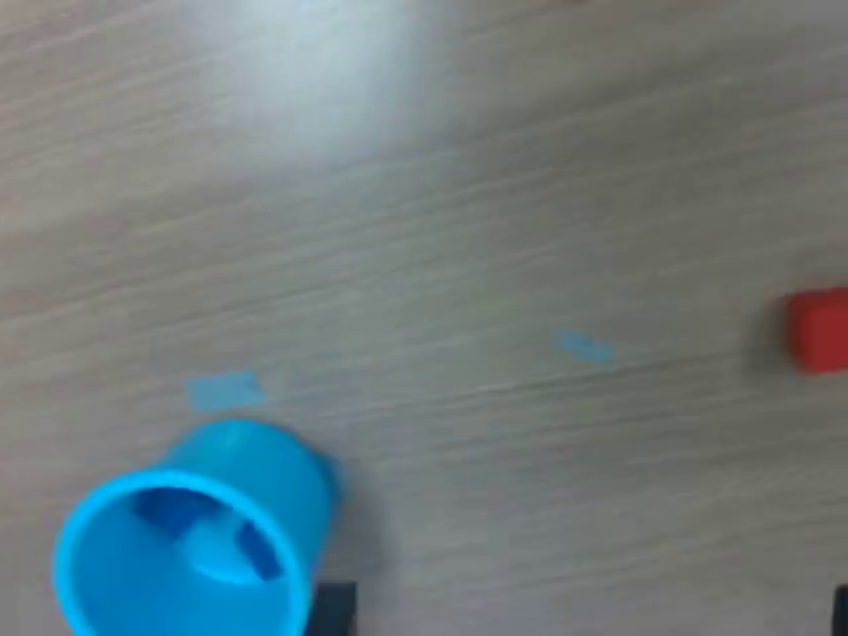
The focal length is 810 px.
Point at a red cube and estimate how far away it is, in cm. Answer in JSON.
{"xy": [816, 321], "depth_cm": 30.0}
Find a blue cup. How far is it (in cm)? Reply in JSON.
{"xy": [204, 542], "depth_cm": 37.7}
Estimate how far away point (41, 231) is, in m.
0.35
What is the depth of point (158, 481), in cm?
29.4
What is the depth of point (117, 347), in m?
0.36
